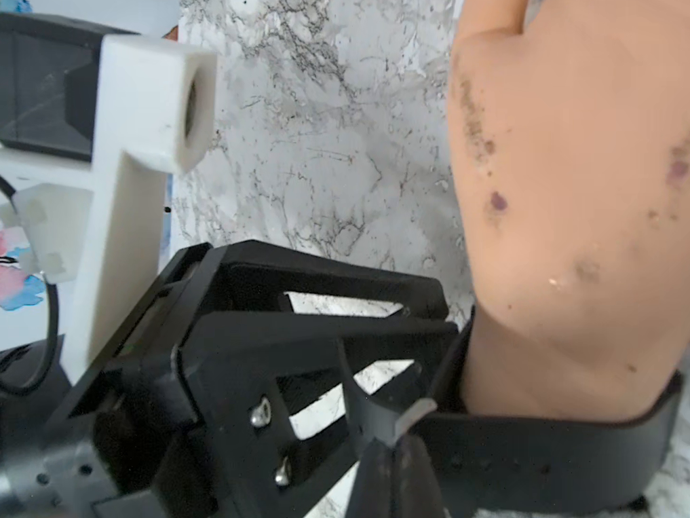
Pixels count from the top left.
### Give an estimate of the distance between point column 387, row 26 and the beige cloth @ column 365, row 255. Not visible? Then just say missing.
missing

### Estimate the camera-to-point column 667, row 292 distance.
Approximately 8.9 centimetres.

